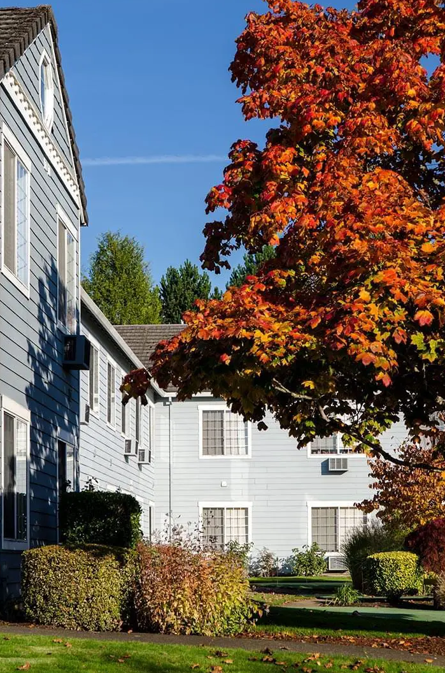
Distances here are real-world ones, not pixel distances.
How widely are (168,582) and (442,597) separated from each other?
8.70m

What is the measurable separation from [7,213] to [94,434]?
855cm

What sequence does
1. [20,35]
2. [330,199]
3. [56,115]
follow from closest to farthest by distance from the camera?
[330,199]
[20,35]
[56,115]

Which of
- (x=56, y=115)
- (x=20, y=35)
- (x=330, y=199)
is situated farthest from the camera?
(x=56, y=115)

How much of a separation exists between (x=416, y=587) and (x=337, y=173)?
1325 cm

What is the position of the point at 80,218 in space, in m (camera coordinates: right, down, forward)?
(-2.84, -2.35, 20.05)

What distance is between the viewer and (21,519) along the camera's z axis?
14.1 m

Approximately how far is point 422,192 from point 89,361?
9.36m

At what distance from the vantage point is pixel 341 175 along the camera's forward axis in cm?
1042

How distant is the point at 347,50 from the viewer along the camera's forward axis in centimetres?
1148

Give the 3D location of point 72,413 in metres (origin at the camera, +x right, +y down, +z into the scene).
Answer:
(-2.76, 1.41, 18.43)

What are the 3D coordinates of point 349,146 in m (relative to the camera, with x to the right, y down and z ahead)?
(1.38, -2.07, 10.93)

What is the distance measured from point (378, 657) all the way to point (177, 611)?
2.52 metres

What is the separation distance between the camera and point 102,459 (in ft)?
74.7

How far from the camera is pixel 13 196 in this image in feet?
47.3

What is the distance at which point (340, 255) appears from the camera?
9.93m

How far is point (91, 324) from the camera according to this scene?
2197 cm

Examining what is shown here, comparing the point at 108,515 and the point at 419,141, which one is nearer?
the point at 419,141

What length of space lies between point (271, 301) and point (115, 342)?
1409 cm

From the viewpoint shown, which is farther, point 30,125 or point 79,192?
point 79,192

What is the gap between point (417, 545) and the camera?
63.4 ft

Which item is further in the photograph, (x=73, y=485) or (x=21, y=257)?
(x=73, y=485)

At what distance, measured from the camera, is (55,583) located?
12.0 metres
